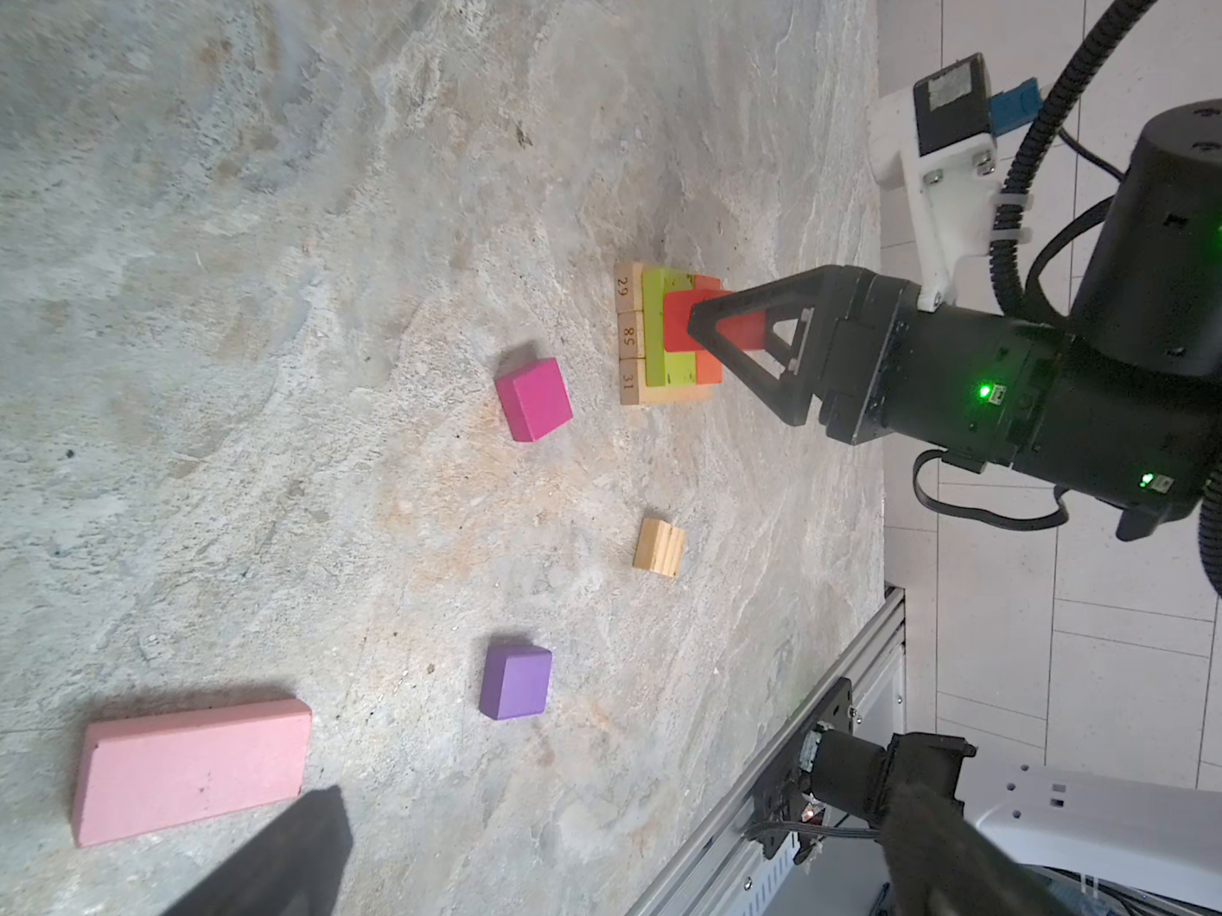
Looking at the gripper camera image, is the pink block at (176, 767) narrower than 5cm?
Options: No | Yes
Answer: Yes
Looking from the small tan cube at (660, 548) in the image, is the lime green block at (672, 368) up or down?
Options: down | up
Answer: up
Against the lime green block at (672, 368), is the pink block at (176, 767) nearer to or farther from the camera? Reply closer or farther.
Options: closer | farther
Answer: closer
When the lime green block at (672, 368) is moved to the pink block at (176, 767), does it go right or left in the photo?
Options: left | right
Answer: left
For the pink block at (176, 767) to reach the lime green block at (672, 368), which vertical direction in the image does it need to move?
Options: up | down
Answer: up
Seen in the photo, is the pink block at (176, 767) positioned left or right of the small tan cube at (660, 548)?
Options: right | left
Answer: left
